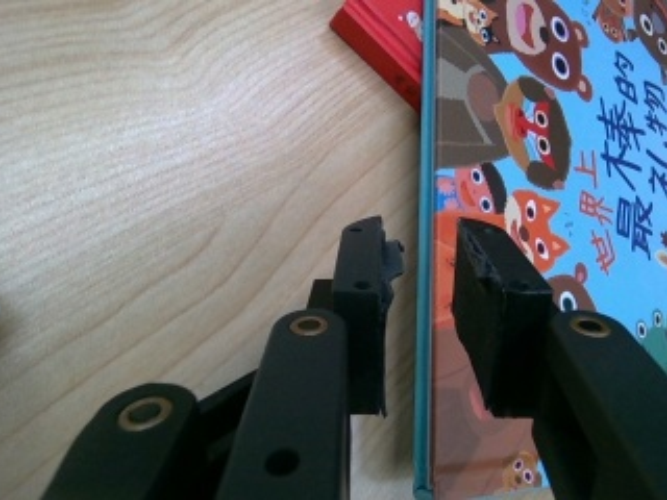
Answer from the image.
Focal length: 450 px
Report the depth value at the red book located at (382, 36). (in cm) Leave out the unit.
15.0
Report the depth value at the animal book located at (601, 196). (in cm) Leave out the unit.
17.7
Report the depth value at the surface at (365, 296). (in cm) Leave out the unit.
7.6
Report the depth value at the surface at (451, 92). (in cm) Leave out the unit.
14.7
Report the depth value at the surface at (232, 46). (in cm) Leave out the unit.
13.7
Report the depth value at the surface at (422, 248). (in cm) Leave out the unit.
13.5
